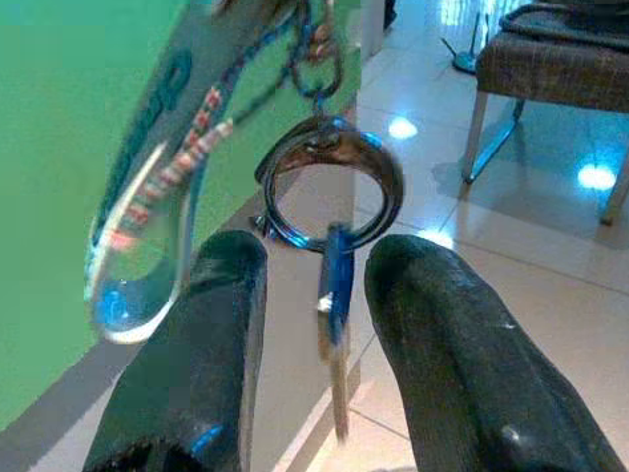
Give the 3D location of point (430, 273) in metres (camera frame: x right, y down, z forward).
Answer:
(0.017, 0.006, 0.084)

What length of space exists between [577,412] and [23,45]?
300mm

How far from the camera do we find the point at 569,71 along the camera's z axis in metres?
1.197

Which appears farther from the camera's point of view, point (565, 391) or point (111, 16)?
point (111, 16)

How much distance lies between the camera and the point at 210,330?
70 millimetres

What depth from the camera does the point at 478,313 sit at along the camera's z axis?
0.241 feet

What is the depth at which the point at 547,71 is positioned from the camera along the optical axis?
122.3 cm

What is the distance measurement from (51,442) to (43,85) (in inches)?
10.74

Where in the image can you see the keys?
(170,164)

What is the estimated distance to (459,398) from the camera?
6.7 centimetres

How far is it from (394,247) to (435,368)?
0.026 metres

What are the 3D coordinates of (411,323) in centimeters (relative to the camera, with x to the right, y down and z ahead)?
(1.4, 1.3, 8.3)

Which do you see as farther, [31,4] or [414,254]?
[31,4]

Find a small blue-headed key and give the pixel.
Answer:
(338,298)

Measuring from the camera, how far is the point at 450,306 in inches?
2.96

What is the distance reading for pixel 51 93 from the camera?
29.3 centimetres

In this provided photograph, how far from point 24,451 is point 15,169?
8.72 inches

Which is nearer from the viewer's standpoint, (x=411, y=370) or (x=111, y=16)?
(x=411, y=370)

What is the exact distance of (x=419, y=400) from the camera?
81 millimetres
